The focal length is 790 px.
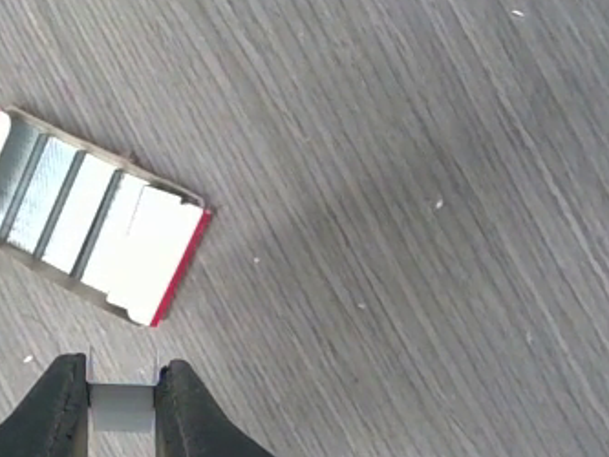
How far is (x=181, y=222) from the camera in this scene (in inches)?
8.83

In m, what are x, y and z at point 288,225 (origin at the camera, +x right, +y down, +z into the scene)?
(-0.006, -0.001, 0.234)

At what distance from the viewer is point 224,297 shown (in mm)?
235

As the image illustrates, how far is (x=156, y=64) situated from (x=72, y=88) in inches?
1.05

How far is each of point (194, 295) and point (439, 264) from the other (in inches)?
2.76

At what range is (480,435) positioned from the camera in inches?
9.30

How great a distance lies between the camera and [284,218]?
0.767 feet

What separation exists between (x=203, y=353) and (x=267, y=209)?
0.047 metres

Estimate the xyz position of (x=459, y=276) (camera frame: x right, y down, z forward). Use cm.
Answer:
(4.2, 1.4, 23.4)

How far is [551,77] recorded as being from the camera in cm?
23.2

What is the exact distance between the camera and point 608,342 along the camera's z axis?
0.770 feet

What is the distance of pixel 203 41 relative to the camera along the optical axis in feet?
0.760

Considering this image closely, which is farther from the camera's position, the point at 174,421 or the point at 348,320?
the point at 348,320

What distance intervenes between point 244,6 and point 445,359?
11.5 centimetres

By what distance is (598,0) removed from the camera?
0.757 ft

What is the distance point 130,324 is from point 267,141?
0.068 m

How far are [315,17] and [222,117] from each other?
0.038 m

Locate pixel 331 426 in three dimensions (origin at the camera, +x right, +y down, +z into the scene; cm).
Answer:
(0.7, 5.8, 23.7)

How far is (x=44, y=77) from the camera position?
0.232 metres

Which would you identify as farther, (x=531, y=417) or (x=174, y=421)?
(x=531, y=417)
